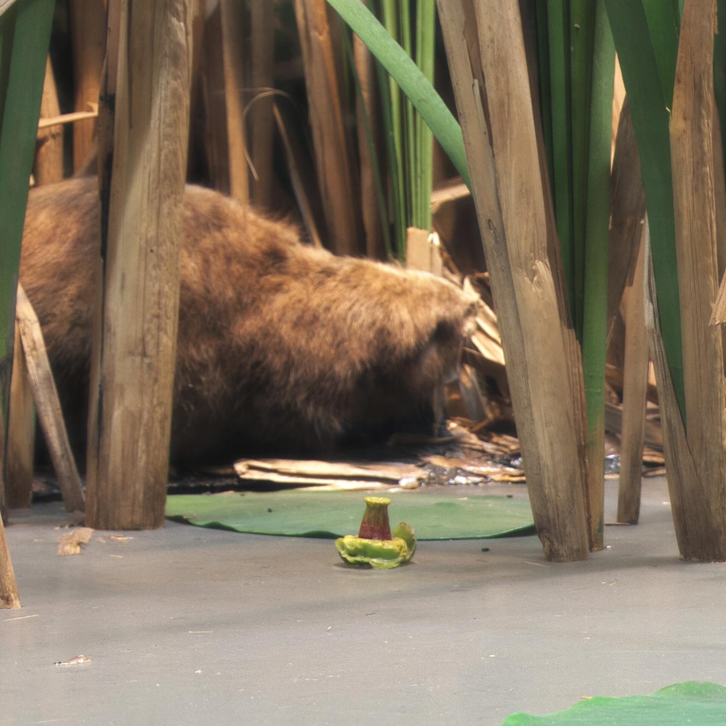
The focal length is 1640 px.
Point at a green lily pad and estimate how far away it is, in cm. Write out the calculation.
Pixel: (350, 512)
Edges: (167, 509), (529, 519)
Span in the image = sqrt((529 - 167)**2 + (519 - 509)**2) = 362 px
Physical span ~ 18.6 cm
Depth = focal length * physical span / span in the image = 1640 * 18.6 / 362 = 84.3 cm
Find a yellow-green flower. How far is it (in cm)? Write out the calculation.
Pixel: (378, 539)
Edges: (336, 548), (415, 531)
Span in the image = sqrt((415 - 336)**2 + (548 - 531)**2) = 81 px
Physical span ~ 3.3 cm
Depth = focal length * physical span / span in the image = 1640 * 3.3 / 81 = 66.8 cm
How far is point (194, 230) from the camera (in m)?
1.01
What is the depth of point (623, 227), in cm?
73.3
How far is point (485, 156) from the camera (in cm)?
68.2
